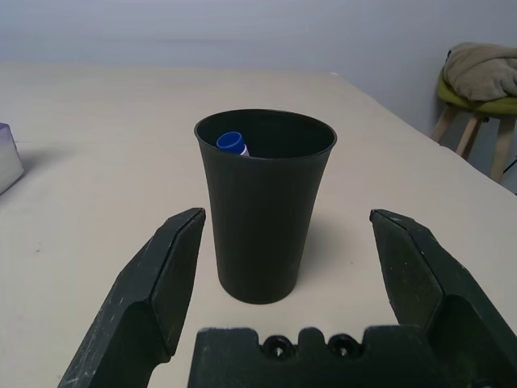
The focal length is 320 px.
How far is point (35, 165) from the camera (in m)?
0.39
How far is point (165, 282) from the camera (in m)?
0.09
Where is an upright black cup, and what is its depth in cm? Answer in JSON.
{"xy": [265, 210], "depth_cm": 17.6}
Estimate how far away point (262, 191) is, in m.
0.17
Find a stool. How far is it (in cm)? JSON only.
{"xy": [478, 104], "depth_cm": 126.6}
